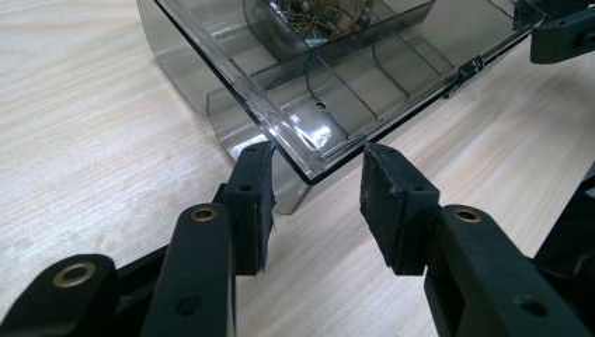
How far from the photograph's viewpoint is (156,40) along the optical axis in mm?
146

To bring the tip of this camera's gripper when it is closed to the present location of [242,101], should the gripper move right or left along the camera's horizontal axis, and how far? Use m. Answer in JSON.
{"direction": "left", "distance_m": 0.029}

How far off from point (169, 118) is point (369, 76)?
12.4 cm

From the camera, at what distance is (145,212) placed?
12.7 centimetres

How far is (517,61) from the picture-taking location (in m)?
0.251

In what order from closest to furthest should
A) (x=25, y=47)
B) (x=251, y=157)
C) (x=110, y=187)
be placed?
(x=251, y=157)
(x=110, y=187)
(x=25, y=47)

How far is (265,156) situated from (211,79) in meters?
0.044

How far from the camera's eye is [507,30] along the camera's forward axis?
0.599 ft

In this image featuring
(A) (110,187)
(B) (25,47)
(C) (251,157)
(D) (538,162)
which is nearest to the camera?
(C) (251,157)

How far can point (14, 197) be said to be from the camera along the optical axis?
0.119 m

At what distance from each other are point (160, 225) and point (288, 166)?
65 millimetres

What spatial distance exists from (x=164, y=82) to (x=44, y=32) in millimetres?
66

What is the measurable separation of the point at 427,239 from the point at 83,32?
0.635ft

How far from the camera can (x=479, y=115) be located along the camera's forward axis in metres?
0.207

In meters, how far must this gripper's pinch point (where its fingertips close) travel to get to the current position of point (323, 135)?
0.057

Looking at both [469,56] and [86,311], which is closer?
[86,311]

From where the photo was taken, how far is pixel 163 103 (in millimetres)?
154

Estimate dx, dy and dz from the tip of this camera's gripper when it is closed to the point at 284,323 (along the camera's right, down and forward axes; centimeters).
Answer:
(-1.5, 5.9, 0.9)

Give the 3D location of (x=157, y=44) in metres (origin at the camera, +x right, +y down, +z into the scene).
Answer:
(-0.068, -0.060, 0.147)

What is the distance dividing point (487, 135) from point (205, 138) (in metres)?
0.178

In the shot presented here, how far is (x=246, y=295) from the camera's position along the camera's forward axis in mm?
122

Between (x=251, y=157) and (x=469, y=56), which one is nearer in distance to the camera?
(x=251, y=157)

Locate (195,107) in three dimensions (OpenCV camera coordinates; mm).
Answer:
(-50, -30, 151)

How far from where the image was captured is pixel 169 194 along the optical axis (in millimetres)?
133

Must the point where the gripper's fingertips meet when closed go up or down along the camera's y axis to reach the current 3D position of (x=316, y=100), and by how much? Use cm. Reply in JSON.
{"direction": "up", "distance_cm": 4.1}

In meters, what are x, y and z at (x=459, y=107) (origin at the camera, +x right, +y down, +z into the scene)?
(0.110, -0.042, 0.207)

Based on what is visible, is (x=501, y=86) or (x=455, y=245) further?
(x=501, y=86)
